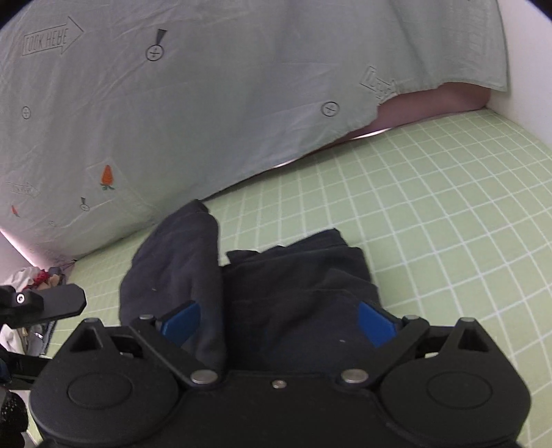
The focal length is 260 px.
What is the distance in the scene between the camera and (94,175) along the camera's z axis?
428 mm

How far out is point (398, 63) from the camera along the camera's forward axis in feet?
1.198

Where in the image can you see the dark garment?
(296,292)

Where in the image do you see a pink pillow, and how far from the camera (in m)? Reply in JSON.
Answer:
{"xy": [431, 101], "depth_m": 0.411}

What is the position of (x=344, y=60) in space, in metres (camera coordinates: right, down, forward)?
(0.099, -0.281, 0.322)

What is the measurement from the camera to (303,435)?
3.9cm

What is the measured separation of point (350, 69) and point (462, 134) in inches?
9.44

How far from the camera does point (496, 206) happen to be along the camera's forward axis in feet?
0.794

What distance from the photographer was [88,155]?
1.265ft

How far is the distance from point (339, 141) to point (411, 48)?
0.839ft

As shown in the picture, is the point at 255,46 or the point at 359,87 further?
the point at 359,87

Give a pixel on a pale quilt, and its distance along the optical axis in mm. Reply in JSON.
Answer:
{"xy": [179, 113], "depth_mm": 375}

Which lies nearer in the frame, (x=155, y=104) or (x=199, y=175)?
(x=155, y=104)

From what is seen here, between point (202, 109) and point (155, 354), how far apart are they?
1.377 feet

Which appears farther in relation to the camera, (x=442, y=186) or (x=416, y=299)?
(x=442, y=186)

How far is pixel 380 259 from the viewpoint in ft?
0.912

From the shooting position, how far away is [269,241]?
1.243 ft

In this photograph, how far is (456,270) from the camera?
0.735 feet

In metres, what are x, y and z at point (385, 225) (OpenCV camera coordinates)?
(0.132, -0.018, 0.307)

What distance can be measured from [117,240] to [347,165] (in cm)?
66.9

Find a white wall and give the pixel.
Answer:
(528,86)
